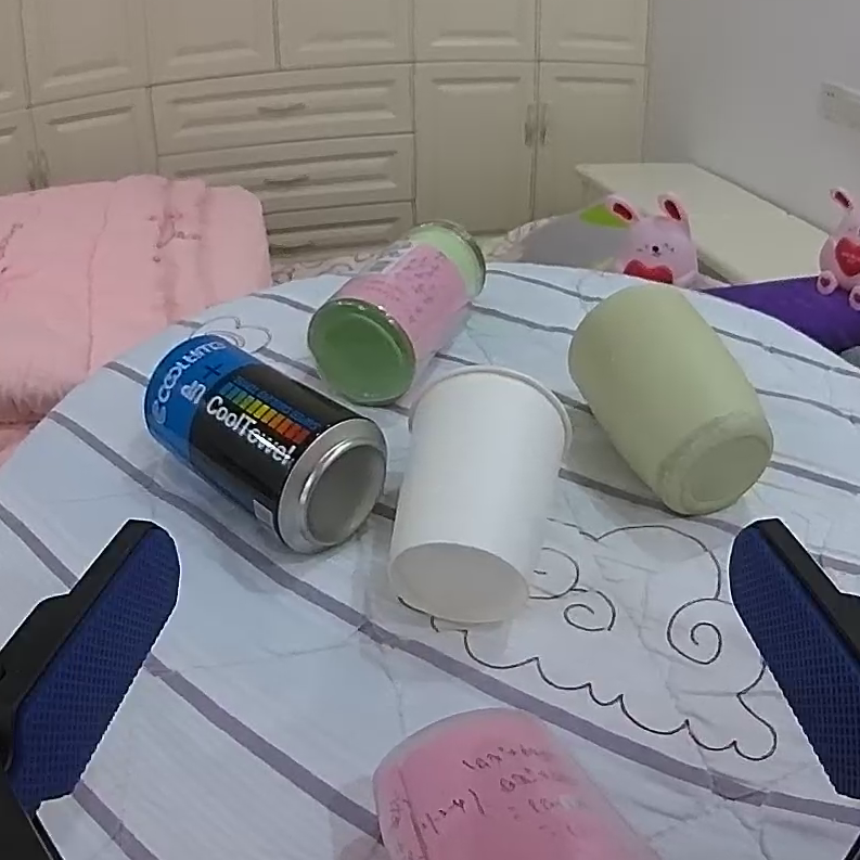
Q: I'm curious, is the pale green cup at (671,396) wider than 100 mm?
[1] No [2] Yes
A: 1
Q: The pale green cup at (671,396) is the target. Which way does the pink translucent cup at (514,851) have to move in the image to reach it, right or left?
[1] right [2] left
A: 1
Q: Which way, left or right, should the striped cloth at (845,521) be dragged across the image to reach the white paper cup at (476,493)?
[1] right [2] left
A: 2
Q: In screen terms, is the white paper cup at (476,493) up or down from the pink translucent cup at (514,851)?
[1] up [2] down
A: 1
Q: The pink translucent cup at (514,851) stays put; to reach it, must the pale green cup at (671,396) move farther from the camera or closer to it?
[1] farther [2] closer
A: 2
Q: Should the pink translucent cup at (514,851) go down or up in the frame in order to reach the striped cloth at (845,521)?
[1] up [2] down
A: 1
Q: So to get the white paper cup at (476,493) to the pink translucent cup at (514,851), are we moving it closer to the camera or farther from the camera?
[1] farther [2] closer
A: 2
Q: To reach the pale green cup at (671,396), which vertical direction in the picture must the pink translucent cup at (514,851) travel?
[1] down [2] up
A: 2
